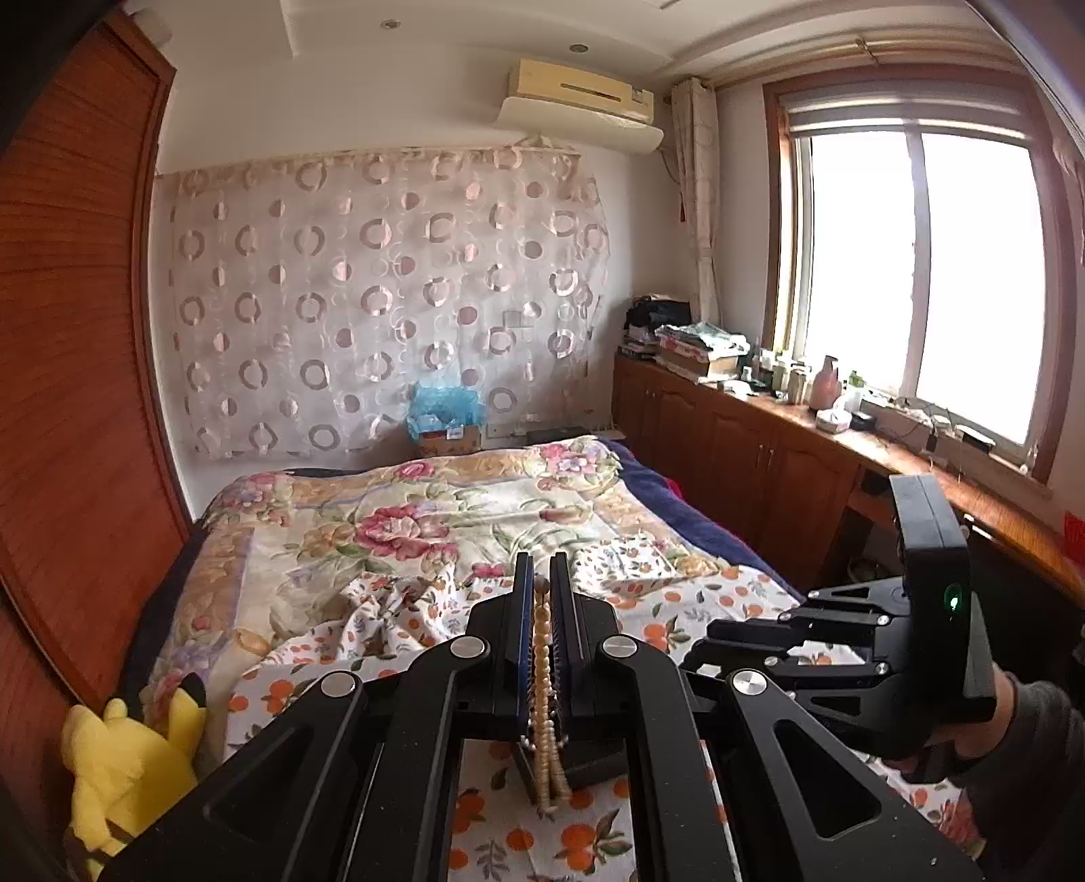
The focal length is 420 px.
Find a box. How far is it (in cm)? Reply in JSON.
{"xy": [461, 439], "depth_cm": 190.4}
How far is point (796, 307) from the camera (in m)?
1.693
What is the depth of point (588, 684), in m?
0.074
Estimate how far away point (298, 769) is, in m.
0.047
